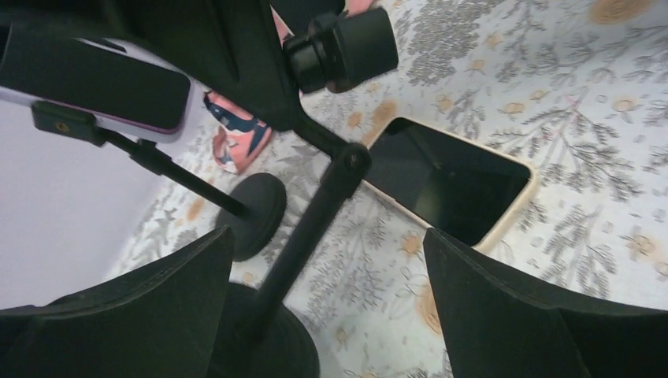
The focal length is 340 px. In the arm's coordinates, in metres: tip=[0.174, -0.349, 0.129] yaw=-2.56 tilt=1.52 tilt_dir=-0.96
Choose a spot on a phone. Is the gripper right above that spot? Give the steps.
Phone: at (460, 185)
Spot straight below the gripper: (435, 307)
Error right in the picture ≈ 0.039 m
Error up in the picture ≈ 0.078 m
Picture right, in the arm's axes = (cos(yaw), sin(yaw)) = (cos(-2.56), sin(-2.56)) = (-0.836, -0.549)
Picture up, in the arm's axes = (-sin(yaw), cos(yaw)) = (0.549, -0.836)
Move = error right × picture right + error up × picture up = 0.039 × (-0.836, -0.549) + 0.078 × (0.549, -0.836) = (0.010, -0.087) m
New position = tip + move = (0.174, -0.349) + (0.010, -0.087) = (0.184, -0.436) m
Length of the move = √(0.010² + (-0.087)²) = 0.088 m
Lined up (within 0.02 m)? 0.088 ≥ 0.02, so no
